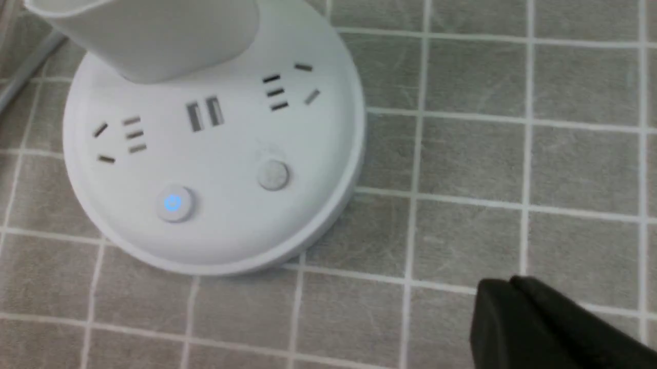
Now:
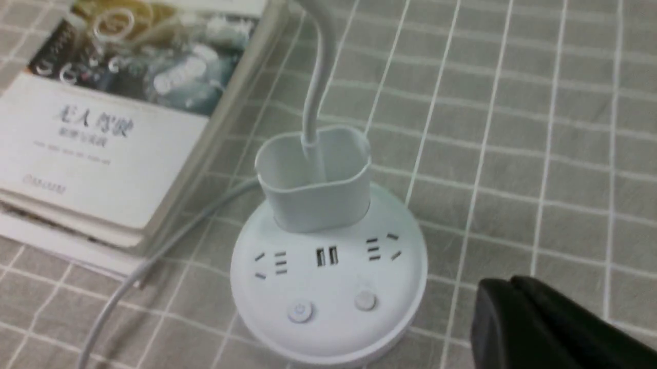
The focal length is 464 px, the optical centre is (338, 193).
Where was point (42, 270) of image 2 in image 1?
out of view
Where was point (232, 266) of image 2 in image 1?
[67, 151]
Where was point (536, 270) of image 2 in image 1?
[535, 74]
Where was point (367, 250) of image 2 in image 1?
[266, 95]
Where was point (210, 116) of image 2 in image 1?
out of view
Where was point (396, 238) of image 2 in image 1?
[309, 68]
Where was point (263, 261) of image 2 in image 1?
[107, 135]
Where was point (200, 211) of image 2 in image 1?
[18, 72]
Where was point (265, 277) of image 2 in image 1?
[114, 159]
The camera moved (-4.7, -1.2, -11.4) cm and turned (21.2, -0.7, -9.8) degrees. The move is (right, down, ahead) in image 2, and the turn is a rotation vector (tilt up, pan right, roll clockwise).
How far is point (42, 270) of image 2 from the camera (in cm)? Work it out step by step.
Same point in image 1: out of view, so can't triangulate
Estimated depth: about 35.2 cm
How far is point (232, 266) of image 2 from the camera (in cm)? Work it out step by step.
Same point in image 1: (67, 151)
Lens distortion: small
Corrected for the turn = (67, 151) rotated by (-21.2, 0.7, 9.8) degrees = (66, 278)
Shift in x = 66 - 232 = -166 px
Pixels from centre = 66 - 338 = -272 px
Depth = (focal length * move right - pixels from centre * move ahead) / shift = (464 * (-4.7) - (-272) * (-11.4)) / (-166) = (-2180.8 - 3100.8) / (-166) = -5281.6 / (-166) = 31.8 cm
